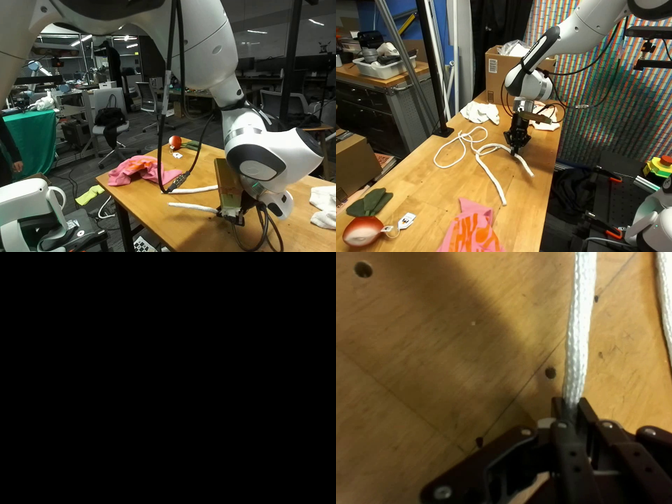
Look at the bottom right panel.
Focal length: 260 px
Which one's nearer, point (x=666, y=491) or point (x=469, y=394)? point (x=666, y=491)
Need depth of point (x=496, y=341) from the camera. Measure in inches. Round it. 7 in
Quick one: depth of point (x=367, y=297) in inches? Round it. 6 in
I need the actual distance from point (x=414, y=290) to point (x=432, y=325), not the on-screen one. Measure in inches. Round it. 1 in
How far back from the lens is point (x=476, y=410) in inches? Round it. 7 in
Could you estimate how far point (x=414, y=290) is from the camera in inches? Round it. 6 in
